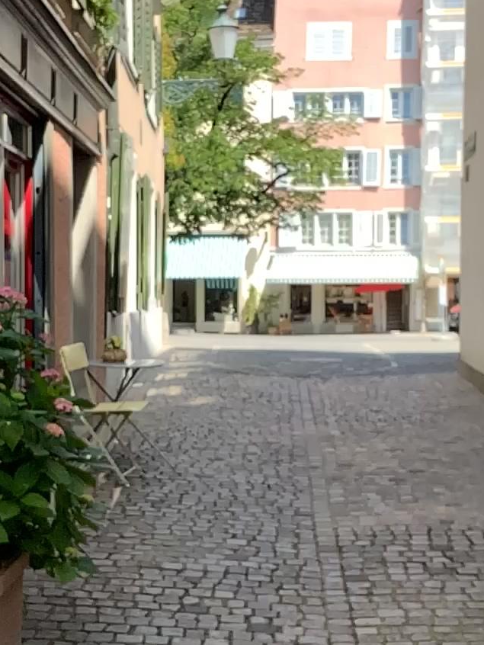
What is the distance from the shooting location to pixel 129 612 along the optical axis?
4.64 metres

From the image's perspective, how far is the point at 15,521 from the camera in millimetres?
3916

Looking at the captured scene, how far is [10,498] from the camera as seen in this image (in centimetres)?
380

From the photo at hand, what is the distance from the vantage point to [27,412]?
12.9ft
